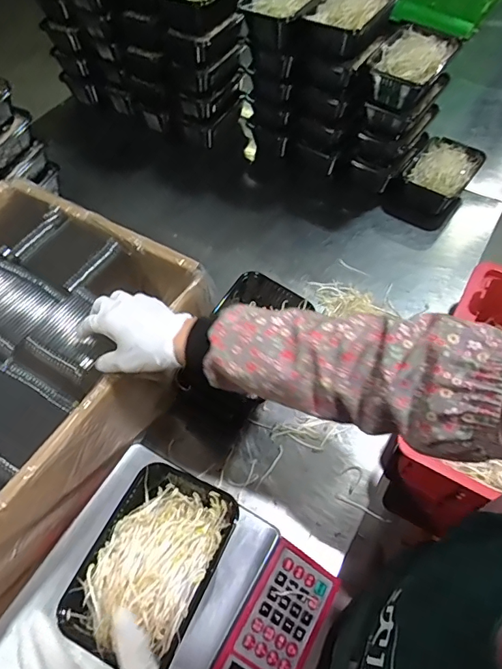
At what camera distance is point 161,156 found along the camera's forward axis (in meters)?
1.17

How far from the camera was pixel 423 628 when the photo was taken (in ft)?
1.05

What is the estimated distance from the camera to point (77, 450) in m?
0.52

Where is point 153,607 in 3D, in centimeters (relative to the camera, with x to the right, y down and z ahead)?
(-9.2, 25.7, 42.3)

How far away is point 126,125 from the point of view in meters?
1.15

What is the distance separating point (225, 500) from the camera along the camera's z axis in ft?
1.61

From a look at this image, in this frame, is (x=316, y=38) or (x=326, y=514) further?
(x=316, y=38)

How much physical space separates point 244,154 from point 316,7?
0.37 metres

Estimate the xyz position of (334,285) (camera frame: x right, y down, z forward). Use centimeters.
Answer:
(15.5, -9.1, 84.6)

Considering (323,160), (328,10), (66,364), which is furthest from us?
(323,160)

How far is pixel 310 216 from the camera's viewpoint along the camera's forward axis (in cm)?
107.2

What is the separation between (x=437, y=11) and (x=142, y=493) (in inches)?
62.46

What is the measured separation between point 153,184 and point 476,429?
3.337 ft

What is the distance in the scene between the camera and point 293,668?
50.7 centimetres

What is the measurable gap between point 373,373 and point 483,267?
0.51 metres

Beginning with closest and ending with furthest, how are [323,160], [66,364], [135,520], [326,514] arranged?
[135,520], [66,364], [326,514], [323,160]

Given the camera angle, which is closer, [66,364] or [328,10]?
[66,364]

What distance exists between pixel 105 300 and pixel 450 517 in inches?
23.07

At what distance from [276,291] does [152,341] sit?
24.7cm

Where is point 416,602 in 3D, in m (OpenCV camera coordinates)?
(0.127, 0.206, 0.346)

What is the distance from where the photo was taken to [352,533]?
0.62 m

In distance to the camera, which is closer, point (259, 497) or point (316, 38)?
point (259, 497)

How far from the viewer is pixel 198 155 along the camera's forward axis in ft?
3.66
